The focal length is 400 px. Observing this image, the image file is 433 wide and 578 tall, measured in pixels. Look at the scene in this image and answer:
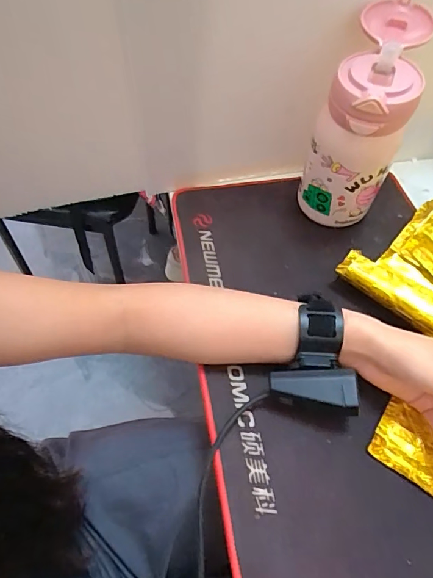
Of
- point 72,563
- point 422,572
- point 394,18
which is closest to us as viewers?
point 422,572

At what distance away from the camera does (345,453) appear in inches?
13.33

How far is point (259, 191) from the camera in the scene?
1.666 feet

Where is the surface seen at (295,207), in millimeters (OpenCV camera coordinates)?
(95, -99, 487)

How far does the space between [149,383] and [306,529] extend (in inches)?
34.40

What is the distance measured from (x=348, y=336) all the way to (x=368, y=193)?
17.8 cm

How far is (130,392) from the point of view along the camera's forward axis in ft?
3.695

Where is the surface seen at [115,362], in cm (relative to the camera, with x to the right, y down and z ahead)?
(-29.1, 21.1, 114.6)

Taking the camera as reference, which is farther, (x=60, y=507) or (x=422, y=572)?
(x=60, y=507)

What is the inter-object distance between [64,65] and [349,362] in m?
0.332

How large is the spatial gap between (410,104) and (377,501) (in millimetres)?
324

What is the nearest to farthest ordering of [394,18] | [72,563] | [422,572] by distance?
[422,572]
[72,563]
[394,18]

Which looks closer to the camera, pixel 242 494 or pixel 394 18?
pixel 242 494

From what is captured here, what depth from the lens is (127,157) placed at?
42.8 cm

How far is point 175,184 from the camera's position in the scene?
1.600 ft

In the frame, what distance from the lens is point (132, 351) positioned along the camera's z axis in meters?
0.351

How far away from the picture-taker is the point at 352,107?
341 mm

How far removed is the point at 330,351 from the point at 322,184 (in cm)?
19.0

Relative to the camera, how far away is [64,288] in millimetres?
332

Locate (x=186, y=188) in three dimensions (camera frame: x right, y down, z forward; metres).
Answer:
(-0.038, -0.127, 0.502)

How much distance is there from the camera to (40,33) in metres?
0.268

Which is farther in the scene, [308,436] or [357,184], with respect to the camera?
[357,184]

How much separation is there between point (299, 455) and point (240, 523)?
2.80 inches
